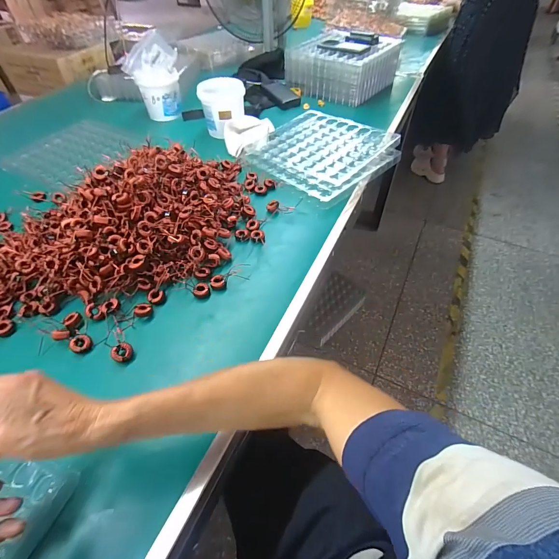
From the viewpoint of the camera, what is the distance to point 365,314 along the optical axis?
1332mm

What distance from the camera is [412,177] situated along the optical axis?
6.507ft

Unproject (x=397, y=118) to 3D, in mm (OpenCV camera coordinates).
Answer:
(349, -474, 919)

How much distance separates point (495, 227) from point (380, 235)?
0.632 m

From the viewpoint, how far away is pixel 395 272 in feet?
4.968

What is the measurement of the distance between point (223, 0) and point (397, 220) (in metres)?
1.282

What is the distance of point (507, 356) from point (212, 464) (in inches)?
50.21

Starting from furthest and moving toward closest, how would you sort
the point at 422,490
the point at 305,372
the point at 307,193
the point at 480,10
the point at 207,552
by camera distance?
the point at 480,10, the point at 307,193, the point at 207,552, the point at 305,372, the point at 422,490

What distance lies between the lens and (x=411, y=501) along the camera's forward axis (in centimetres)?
19.8

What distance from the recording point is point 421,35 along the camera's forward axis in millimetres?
1511

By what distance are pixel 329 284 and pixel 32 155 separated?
1037mm

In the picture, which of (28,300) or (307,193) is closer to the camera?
(28,300)

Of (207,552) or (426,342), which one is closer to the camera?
(207,552)

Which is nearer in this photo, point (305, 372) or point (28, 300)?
point (305, 372)

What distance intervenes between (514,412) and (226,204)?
1.164 metres

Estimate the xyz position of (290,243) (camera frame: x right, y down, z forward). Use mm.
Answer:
(22, -70, 601)

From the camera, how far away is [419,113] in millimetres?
1830

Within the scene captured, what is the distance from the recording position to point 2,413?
0.849 ft

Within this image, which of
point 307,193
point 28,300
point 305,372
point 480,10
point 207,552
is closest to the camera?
point 305,372

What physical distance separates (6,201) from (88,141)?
0.286m

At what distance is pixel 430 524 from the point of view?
184 mm

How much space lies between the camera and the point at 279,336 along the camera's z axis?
1.529 ft

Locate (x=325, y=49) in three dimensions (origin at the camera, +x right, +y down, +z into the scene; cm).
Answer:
(14.9, -75.1, 101.6)
